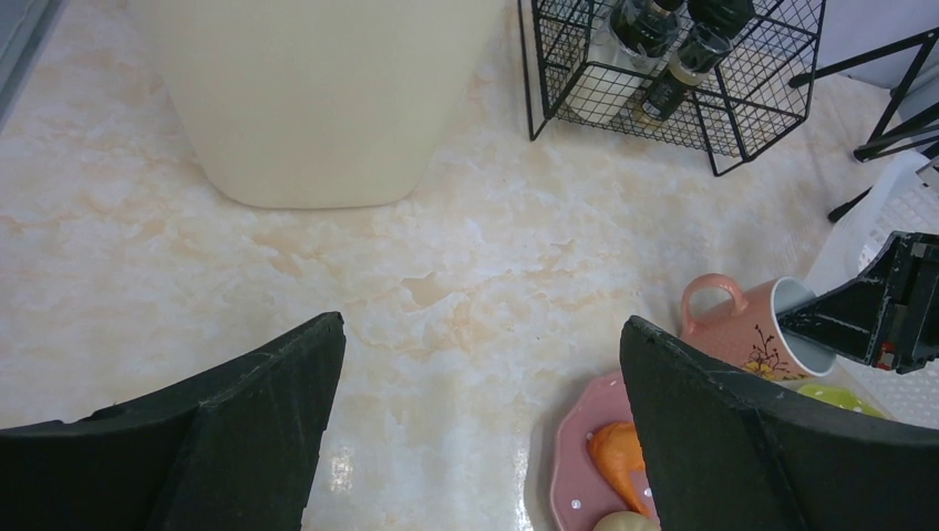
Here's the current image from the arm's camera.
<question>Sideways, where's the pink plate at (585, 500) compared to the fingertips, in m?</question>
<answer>right: 0.083</answer>
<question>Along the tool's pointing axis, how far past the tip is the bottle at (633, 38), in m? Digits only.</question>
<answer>0.334</answer>
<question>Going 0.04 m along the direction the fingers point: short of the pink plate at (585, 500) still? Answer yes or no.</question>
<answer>no</answer>
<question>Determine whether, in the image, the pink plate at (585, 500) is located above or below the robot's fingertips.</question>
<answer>below</answer>
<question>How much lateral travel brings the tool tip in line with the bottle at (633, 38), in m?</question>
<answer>right: 0.135</answer>
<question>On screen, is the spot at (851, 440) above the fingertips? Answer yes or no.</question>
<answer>no</answer>
